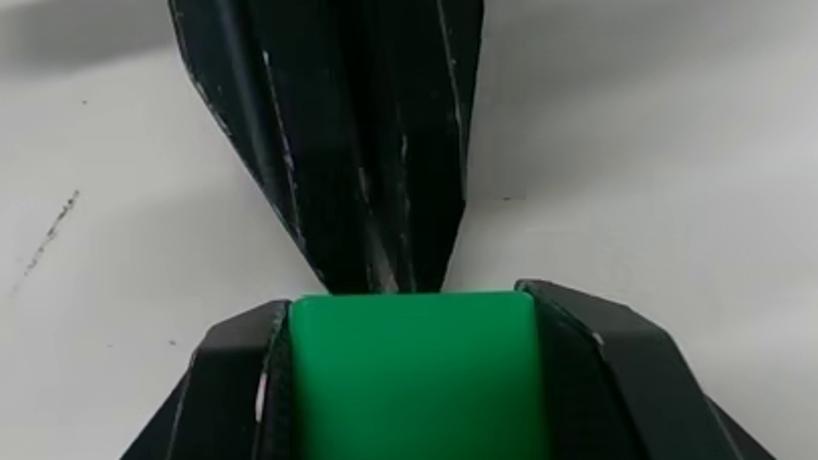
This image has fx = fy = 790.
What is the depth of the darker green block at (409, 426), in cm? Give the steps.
True size: about 2.6 cm
Opposite edges: (299, 430), (545, 423)
Size in the image = sqrt((545 - 299)^2 + (430 - 423)^2) = 246 px
Depth = focal length * true size / size in the image = 790 * 2.6 / 246 = 8.3 cm
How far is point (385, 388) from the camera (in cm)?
8.5
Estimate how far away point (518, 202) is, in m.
0.12
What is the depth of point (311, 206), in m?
0.09
